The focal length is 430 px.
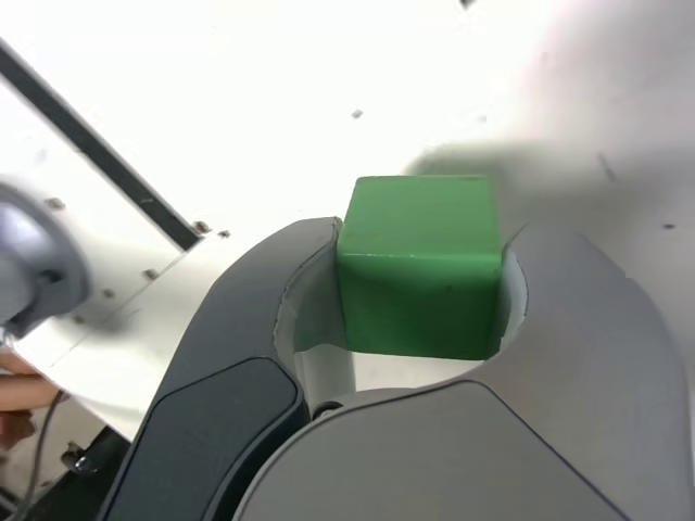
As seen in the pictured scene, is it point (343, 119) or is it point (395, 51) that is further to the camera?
point (343, 119)

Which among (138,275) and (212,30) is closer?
(212,30)

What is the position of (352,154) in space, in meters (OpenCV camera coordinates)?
(0.003, -0.045, 0.180)

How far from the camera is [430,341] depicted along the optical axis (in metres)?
0.113

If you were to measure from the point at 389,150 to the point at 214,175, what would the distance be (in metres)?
0.089

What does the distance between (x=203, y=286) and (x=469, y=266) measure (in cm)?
19.8

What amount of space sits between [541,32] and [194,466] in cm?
15.4

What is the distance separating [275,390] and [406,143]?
12.7 centimetres

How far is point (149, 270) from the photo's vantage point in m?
0.265

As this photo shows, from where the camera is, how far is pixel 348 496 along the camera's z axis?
51mm

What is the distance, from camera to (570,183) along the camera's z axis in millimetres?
160

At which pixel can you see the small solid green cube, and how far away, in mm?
[418,266], 100 mm

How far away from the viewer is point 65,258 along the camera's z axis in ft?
0.888

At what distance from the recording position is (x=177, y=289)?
26.8cm

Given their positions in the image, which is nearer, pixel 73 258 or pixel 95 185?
pixel 95 185

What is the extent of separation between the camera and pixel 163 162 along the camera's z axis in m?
0.213

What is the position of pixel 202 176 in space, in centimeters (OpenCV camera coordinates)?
(-7.1, -4.2, 21.0)

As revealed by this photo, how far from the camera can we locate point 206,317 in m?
0.086
